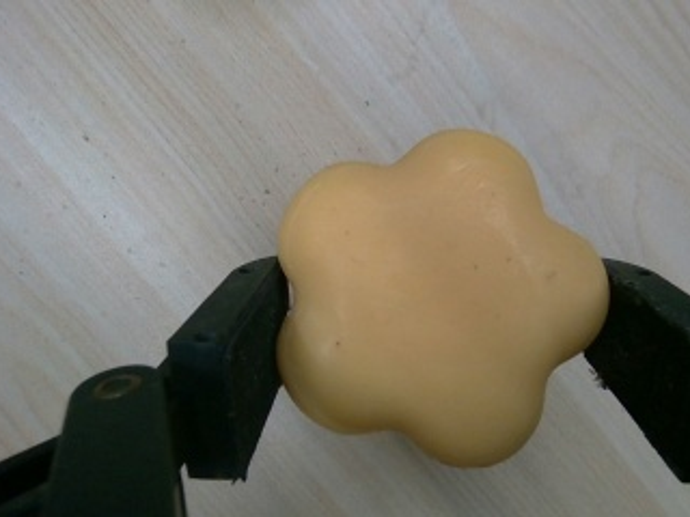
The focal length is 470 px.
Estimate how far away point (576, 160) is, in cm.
16.2
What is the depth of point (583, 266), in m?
0.076
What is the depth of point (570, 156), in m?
0.162
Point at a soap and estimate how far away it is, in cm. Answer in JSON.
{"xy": [451, 289], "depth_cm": 7.4}
